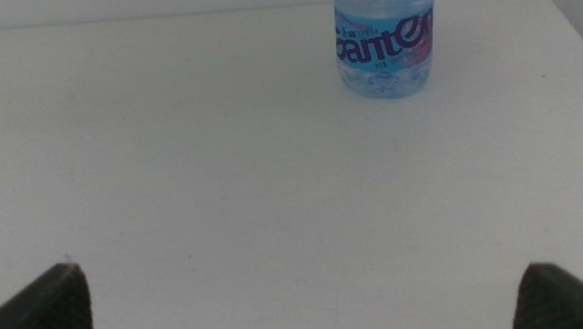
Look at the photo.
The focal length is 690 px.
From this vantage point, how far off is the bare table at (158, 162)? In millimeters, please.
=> approximately 428 millimeters
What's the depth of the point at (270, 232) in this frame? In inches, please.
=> approximately 14.4 inches
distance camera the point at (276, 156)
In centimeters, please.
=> approximately 42.5 centimeters
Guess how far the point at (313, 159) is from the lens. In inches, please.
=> approximately 16.6 inches
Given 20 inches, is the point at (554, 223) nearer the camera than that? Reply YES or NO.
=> YES
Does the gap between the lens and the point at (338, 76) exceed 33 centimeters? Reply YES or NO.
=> YES
